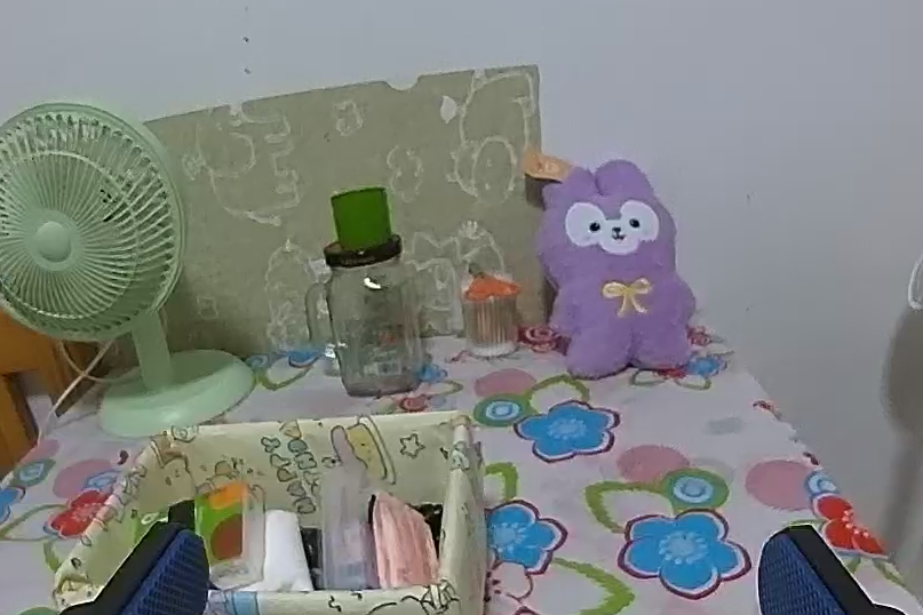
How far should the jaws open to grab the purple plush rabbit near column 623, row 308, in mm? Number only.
120

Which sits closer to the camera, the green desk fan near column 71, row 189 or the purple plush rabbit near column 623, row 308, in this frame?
green desk fan

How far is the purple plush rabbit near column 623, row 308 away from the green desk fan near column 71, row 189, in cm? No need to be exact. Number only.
49

